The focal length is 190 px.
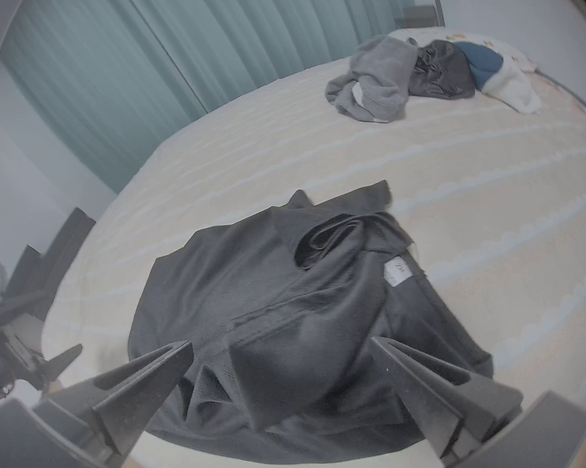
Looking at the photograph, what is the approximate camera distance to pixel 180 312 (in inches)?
6.70

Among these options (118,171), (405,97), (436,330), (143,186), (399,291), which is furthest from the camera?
(118,171)

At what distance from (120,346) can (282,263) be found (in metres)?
0.264

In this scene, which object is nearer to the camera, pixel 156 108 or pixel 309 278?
pixel 309 278

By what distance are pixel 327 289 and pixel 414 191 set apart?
144 millimetres

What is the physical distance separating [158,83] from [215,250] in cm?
170.2

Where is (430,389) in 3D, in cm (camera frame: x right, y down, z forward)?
(4.6, 4.9, 4.4)

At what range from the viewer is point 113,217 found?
1.806ft

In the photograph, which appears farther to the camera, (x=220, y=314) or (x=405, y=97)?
(x=405, y=97)

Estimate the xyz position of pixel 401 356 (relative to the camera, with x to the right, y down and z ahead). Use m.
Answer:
(0.046, 0.049, 0.065)

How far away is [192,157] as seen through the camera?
0.515m

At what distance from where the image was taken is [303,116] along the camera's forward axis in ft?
1.308

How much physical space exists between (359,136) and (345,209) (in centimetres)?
16.5

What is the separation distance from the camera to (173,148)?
779 mm

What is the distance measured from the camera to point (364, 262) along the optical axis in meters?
0.144

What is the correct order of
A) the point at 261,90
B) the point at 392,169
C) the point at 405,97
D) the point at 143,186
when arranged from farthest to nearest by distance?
the point at 261,90
the point at 143,186
the point at 405,97
the point at 392,169

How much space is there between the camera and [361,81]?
0.281 metres

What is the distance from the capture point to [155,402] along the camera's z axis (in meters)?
0.046

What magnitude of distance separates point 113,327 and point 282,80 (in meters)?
1.195

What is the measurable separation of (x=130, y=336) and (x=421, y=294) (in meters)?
0.304

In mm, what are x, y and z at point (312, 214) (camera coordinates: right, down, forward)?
(18, -17, 176)

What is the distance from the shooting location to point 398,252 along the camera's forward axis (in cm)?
15.1

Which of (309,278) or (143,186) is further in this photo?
(143,186)
